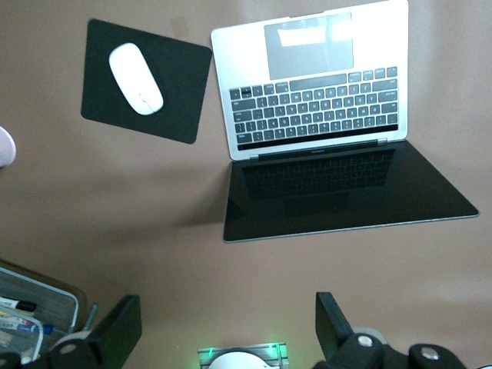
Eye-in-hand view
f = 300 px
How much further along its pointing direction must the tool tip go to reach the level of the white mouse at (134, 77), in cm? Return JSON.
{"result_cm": 33.3}

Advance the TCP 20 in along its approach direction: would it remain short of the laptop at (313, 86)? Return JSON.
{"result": false}

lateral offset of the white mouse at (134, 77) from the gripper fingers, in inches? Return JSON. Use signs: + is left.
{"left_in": 6.9}

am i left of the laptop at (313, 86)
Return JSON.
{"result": true}

